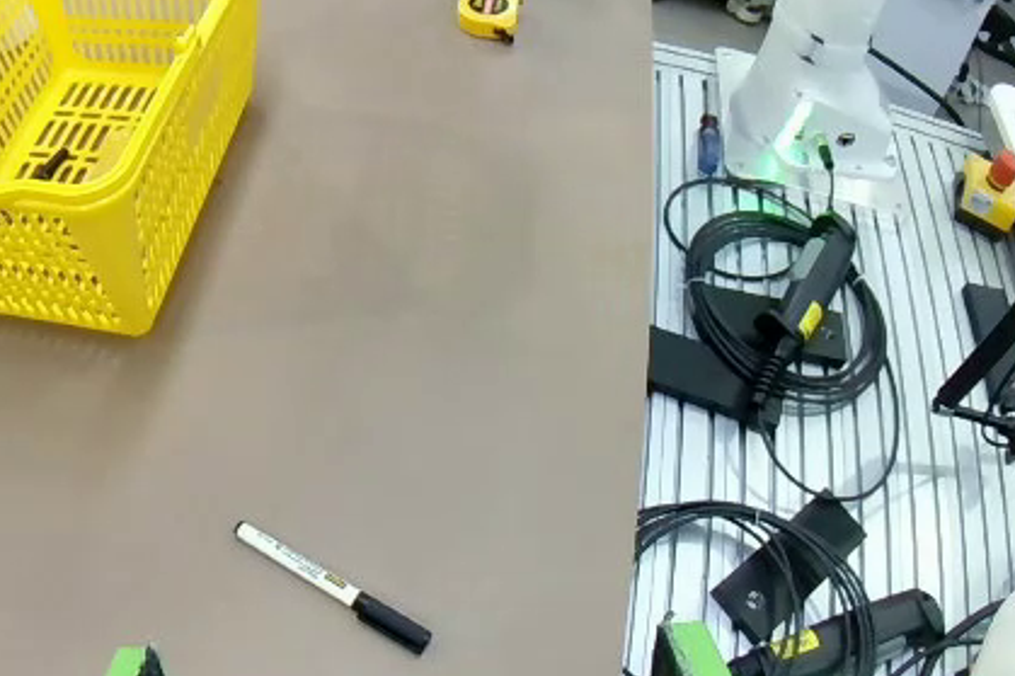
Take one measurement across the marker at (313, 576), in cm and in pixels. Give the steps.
Actual size ~ 13.5 cm
Edge pixels: (235, 529), (424, 643)
Size in the image = sqrt((424 - 235)**2 + (643 - 529)**2) = 221 px
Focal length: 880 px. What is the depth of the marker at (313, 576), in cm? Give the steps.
Depth = focal length * actual size / size in the image = 880 * 13.5 / 221 = 53.8 cm
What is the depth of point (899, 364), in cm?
78.6
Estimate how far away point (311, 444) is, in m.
0.570
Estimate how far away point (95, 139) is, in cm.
70.9
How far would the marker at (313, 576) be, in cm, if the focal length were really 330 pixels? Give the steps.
Depth = focal length * actual size / size in the image = 330 * 13.5 / 221 = 20.2 cm
